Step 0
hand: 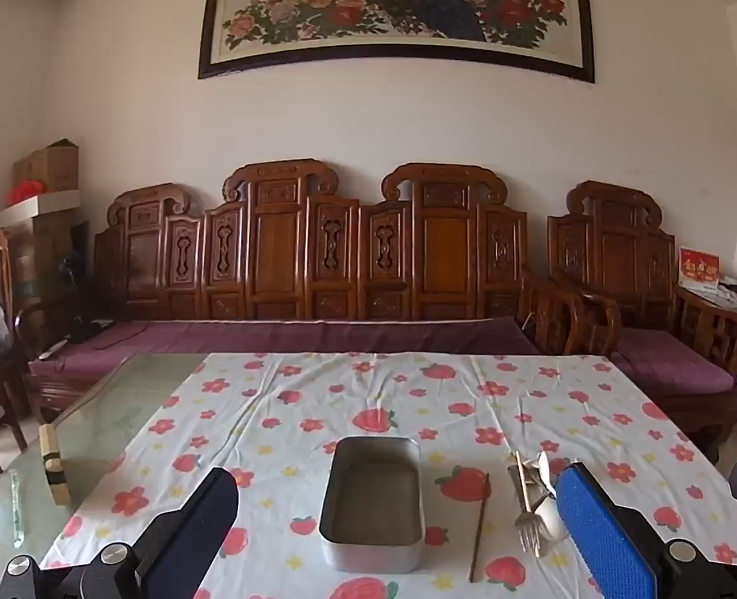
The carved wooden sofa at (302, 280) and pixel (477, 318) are 0.7 m apart.
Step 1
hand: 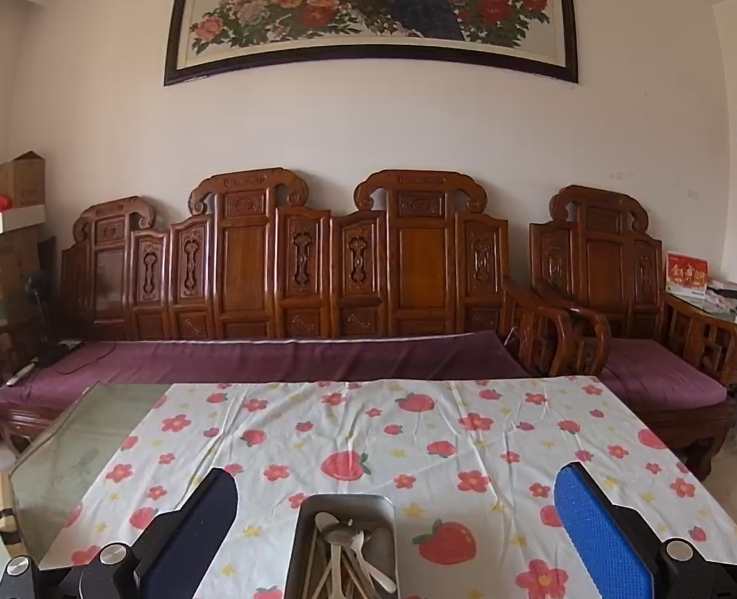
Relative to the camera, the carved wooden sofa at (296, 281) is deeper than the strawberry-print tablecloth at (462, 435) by 0.9 m.
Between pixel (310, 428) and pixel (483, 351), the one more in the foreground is pixel (310, 428).
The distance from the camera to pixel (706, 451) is 1.0 m.
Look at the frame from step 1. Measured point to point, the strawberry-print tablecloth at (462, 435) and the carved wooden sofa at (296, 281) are 1.0 m apart.
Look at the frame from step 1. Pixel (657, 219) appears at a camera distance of 1.5 m.
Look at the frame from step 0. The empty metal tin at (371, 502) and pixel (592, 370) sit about 0.7 m from each other.
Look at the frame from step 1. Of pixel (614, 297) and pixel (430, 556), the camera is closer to pixel (430, 556).
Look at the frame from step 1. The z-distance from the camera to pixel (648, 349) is 1.3 m.
